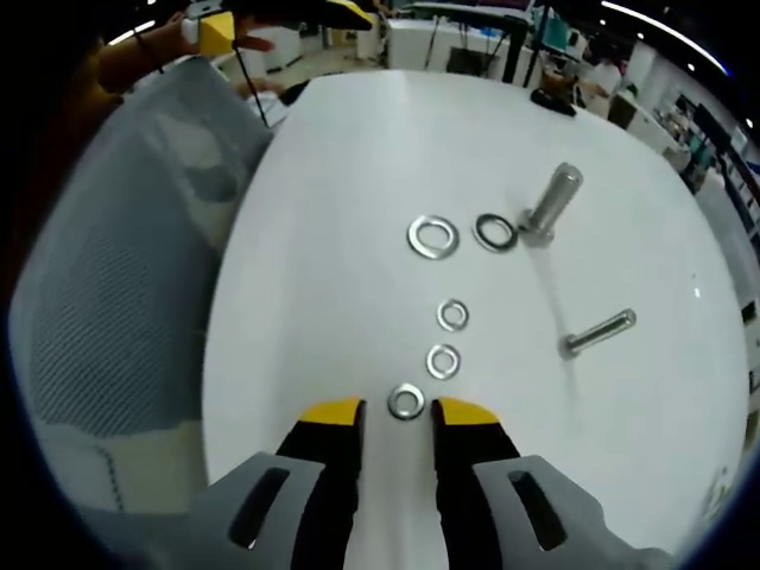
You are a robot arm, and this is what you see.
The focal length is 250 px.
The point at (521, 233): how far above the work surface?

0.00 metres

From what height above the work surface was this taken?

0.14 metres

